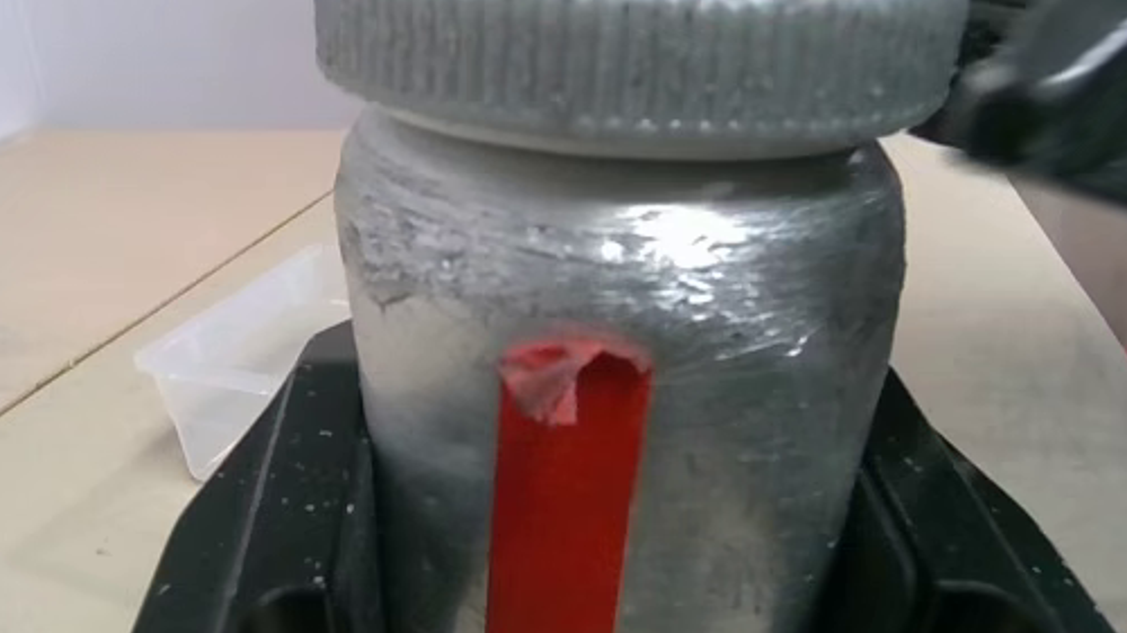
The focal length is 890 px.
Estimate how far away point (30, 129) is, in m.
0.77
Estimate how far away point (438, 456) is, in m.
0.06
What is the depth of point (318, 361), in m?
0.08
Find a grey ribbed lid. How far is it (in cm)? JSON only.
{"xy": [571, 39], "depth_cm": 5.1}
